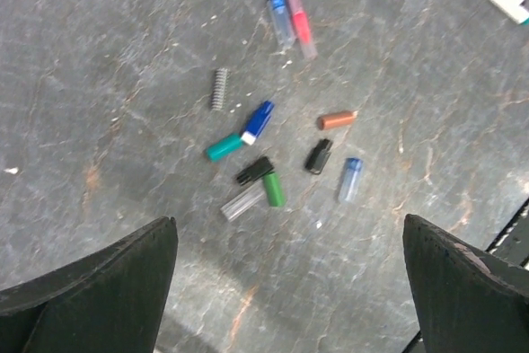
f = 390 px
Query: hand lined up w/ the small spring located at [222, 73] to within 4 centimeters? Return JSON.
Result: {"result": false}
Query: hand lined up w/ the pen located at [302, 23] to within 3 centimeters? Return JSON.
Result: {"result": false}
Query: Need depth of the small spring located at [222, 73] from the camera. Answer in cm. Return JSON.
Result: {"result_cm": 32.9}
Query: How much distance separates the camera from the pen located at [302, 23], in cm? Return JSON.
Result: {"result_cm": 34.2}
